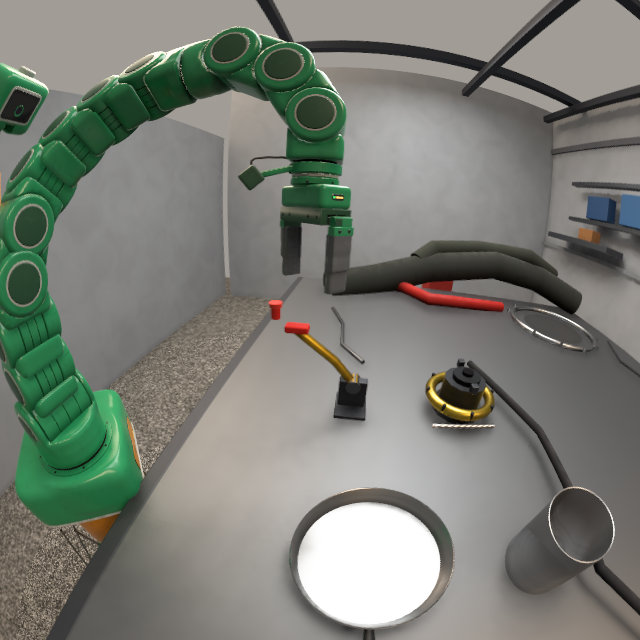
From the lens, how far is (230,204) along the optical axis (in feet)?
10.893

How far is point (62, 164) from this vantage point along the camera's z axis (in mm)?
248

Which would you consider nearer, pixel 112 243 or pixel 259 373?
pixel 259 373

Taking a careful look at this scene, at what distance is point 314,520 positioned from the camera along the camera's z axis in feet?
1.310

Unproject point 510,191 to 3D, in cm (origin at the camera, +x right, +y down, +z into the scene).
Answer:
(239.7, -161.7, 272.5)

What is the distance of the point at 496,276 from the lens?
159.5 centimetres

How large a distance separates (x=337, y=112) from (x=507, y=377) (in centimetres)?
95.5

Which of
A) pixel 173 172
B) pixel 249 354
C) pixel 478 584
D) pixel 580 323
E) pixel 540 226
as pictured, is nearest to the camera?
pixel 478 584

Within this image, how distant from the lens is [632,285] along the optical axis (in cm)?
138.7

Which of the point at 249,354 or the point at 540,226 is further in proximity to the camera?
the point at 540,226

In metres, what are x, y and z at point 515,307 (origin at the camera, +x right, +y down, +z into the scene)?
(1.199, -0.077, 1.441)

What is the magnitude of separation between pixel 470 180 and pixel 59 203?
367.3 cm

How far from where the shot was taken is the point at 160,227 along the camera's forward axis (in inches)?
89.24

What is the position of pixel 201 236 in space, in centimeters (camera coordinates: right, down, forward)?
(-140.5, -99.0, 304.2)

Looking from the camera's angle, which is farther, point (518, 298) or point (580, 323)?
point (518, 298)

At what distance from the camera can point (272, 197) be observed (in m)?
3.226

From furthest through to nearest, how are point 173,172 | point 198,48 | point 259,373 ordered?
point 173,172, point 259,373, point 198,48

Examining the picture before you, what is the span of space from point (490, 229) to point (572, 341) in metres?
2.403

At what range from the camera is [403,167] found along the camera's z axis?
9.416 ft

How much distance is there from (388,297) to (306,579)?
140.8 centimetres

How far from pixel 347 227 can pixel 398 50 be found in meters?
2.935

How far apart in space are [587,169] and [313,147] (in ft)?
12.011

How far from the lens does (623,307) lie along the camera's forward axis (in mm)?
1512
